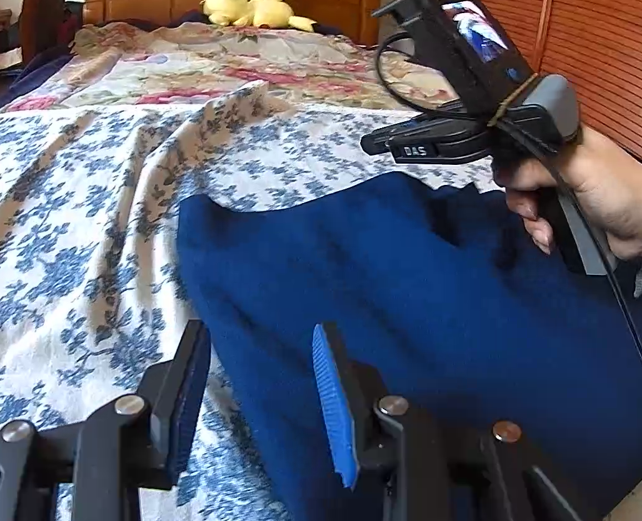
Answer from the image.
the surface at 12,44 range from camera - 101.5 cm.
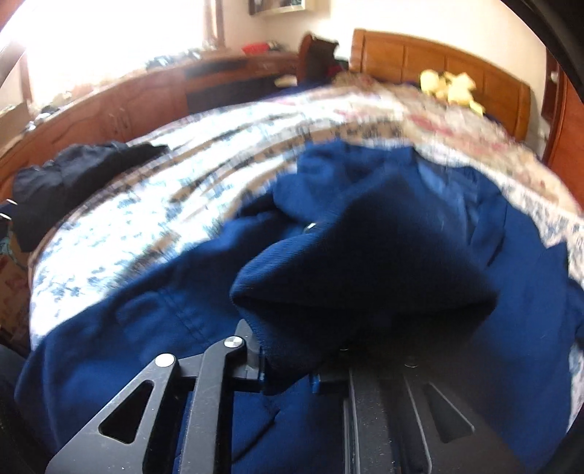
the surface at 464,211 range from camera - 23.6 cm.
